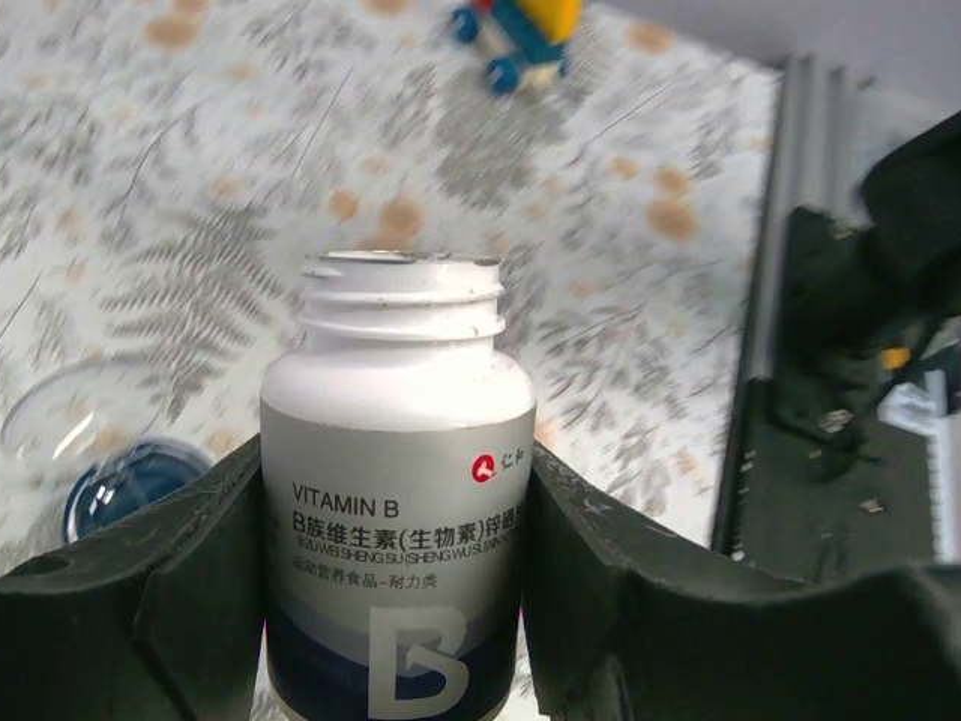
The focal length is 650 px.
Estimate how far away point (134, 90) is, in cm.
45.9
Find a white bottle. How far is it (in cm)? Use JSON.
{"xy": [398, 404], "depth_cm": 9.9}
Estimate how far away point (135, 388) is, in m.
0.35
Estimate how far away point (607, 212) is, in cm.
47.1
